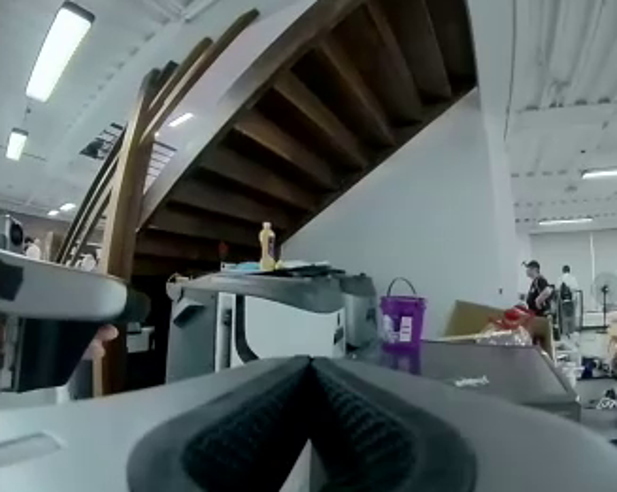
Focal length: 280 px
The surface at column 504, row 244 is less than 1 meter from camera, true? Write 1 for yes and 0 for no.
0
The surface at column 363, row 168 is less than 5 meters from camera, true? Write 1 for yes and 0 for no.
1
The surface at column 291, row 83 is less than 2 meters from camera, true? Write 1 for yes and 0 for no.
1
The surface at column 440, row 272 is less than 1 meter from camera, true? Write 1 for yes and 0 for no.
0
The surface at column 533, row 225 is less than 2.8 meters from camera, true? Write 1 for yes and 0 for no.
0
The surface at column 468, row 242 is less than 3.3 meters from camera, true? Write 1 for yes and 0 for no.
1
